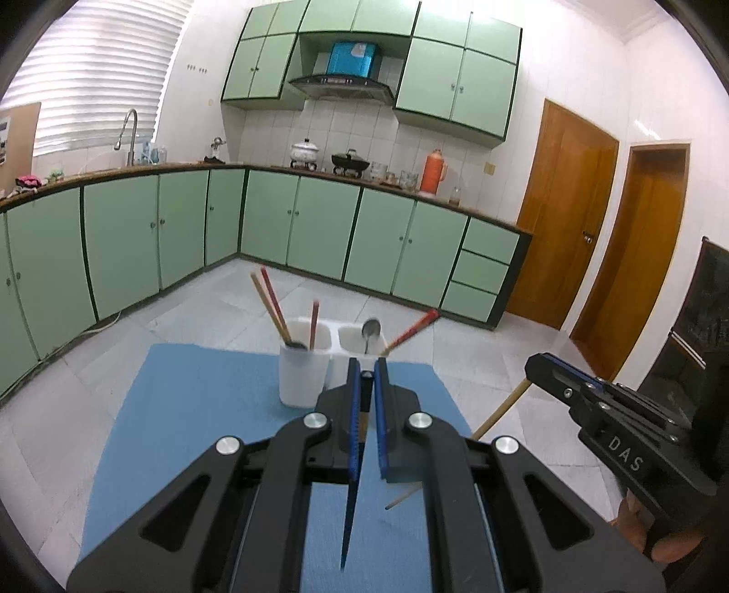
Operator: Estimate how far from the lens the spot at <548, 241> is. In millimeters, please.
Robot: around 2085mm
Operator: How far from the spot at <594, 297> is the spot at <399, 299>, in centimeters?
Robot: around 193.0cm
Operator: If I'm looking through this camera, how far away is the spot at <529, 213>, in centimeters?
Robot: around 203.9cm
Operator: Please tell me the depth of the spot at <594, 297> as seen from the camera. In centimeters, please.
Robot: around 201.7cm
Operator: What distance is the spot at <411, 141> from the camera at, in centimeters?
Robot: around 204.2cm
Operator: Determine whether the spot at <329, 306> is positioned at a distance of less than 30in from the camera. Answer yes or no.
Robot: no
